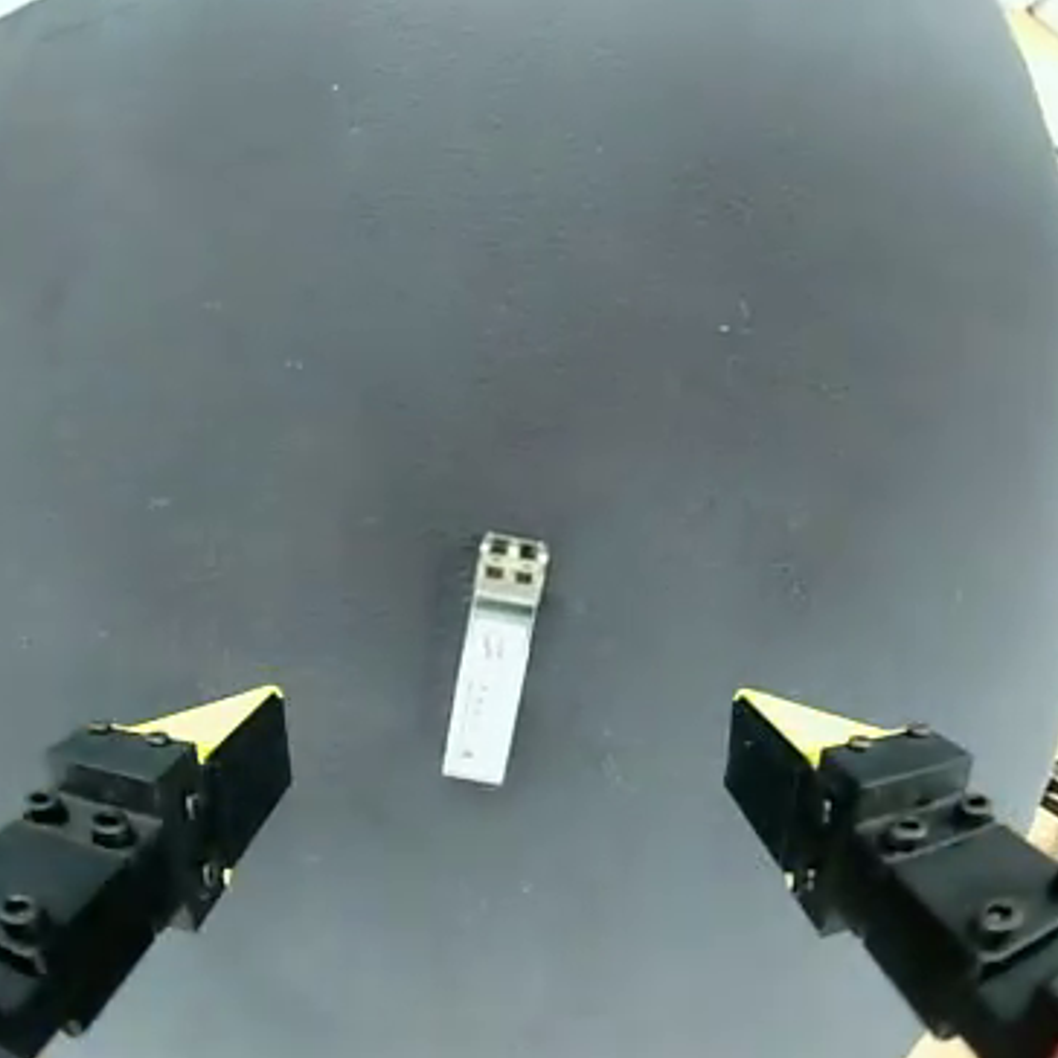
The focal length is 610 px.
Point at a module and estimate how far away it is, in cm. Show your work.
Pixel: (495, 658)
Endpoints: (459, 653), (528, 665)
Size in the image = √((528 - 459)² + (665 - 653)²) = 70 px
Actual size ≈ 1.4 cm
Depth = focal length · actual size / size in the image = 610 · 1.4 / 70 = 12.2 cm
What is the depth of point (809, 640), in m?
0.130
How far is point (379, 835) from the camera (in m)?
0.128
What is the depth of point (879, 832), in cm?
6.1
